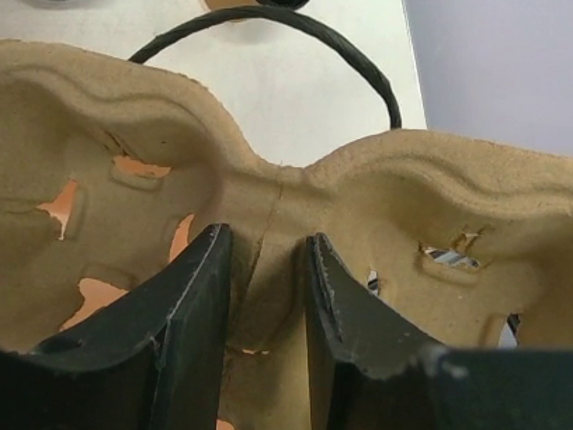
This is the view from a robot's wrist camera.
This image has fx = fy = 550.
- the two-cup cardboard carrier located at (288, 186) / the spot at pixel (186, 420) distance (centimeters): 6.9
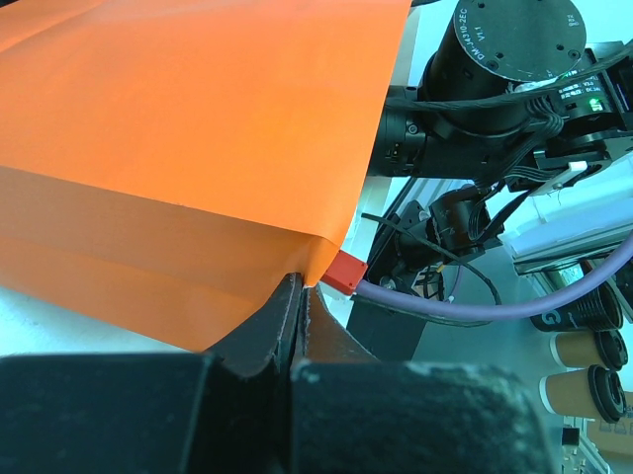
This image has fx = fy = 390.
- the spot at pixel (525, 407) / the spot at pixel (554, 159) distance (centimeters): 25.3
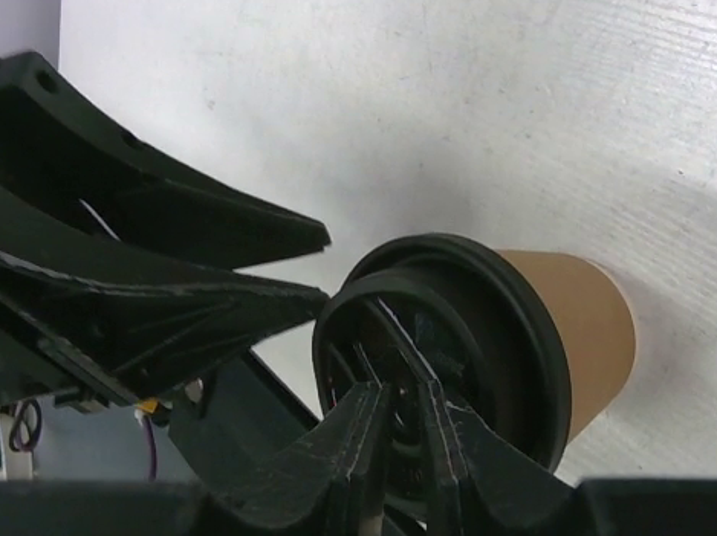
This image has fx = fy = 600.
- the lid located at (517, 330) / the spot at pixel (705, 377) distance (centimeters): 9.8
